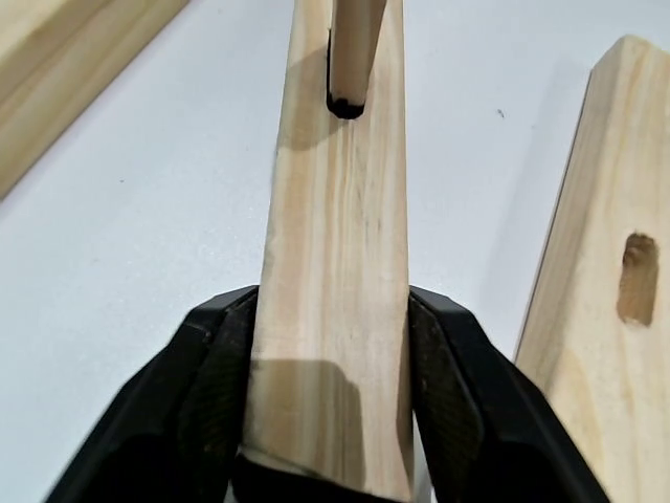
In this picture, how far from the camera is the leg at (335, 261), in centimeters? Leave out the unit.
9

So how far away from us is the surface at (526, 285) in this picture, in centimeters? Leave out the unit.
11

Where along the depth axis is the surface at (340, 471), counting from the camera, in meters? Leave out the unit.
0.07

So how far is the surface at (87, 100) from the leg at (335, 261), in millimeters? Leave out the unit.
115

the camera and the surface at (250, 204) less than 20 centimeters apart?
Yes

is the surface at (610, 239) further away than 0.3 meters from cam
No

